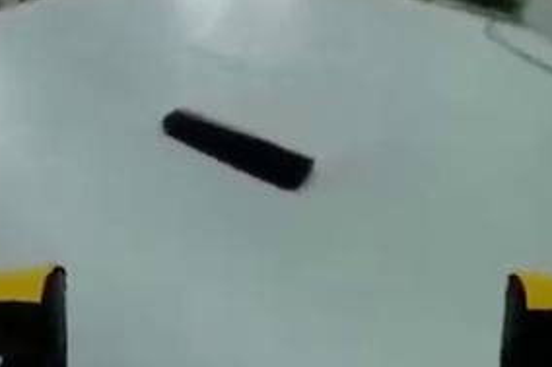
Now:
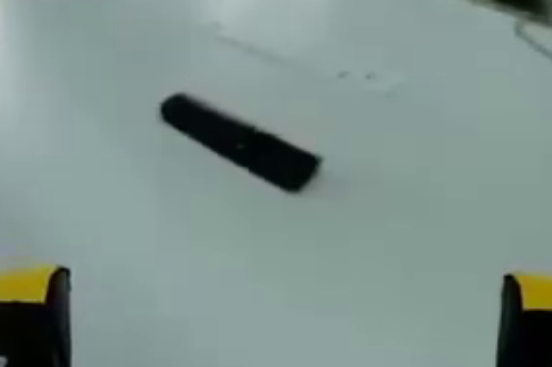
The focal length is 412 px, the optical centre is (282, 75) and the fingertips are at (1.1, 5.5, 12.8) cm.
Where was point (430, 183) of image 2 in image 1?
[415, 177]
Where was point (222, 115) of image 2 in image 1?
[220, 126]
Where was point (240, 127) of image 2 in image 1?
[237, 136]
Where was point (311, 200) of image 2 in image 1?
[307, 198]
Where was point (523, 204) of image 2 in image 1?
[502, 192]
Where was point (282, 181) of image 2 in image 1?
[279, 182]
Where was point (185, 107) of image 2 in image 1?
[184, 121]
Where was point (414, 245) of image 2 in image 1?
[406, 232]
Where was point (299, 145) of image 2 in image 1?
[292, 148]
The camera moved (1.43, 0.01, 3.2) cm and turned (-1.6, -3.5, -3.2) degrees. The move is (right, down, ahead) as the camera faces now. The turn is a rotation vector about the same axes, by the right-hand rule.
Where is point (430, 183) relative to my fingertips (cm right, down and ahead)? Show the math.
Same point in image 1: (415, 177)
Lens distortion: too large to triangulate
Depth ≈ 32.0 cm
Right of the camera ≈ 12.3 cm
Down from the camera ≈ 9.0 cm
From the fingertips = (right, down, depth) - fingertips = (12.3, 9.0, 32.0) - (1.1, 5.5, 12.8) = (11.2, 3.5, 19.2) cm
Between the fingers? no
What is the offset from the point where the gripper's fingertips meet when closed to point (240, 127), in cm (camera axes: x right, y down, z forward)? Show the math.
Same point in image 1: (237, 136)
Lens distortion: small
With the camera's turn undone = (237, 136) rotated by (1.6, 3.5, 3.2) degrees = (259, 122)
Shift in x = 259 - 240 = 19 px
Pixels from centre = 259 - 282 = -23 px
Depth = (focal length * move right - pixels from centre * move ahead) / shift = (412 * 1.43 - (-23) * 3.2) / 19 = (589.16 - (-73.6)) / 19 = 662.76 / 19 = 34.9 cm
Right of the camera = (x - centre x) * depth / focal length = (240 - 282) * 34.9 / 412 = -3.6 cm
Down from the camera = (y - centre y) * depth / focal length = (127 - 75) * 34.9 / 412 = 4.4 cm
From the fingertips = (right, down, depth) - fingertips = (-3.6, 4.4, 34.9) - (1.1, 5.5, 12.8) = (-4.7, -1.1, 22.1) cm
Between the fingers? no
